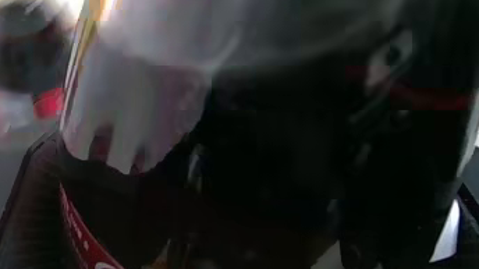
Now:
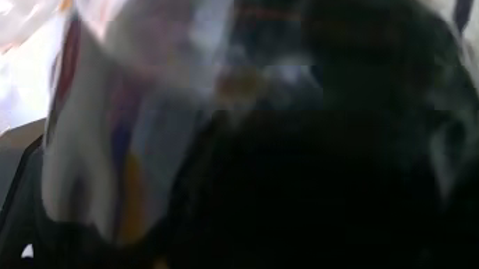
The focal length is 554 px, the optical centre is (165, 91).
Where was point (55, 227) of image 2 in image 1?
on the gripper
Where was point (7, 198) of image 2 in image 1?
on the gripper
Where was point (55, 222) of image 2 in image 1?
on the gripper
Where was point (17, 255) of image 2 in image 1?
on the gripper
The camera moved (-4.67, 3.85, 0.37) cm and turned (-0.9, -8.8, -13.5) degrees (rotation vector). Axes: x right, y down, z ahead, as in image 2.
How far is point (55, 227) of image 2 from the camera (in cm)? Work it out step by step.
Same point in image 1: it moves with the camera, so can't triangulate
Depth: about 6.6 cm
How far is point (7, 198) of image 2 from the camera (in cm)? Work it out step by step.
Same point in image 1: it moves with the camera, so can't triangulate
Depth: about 7.0 cm
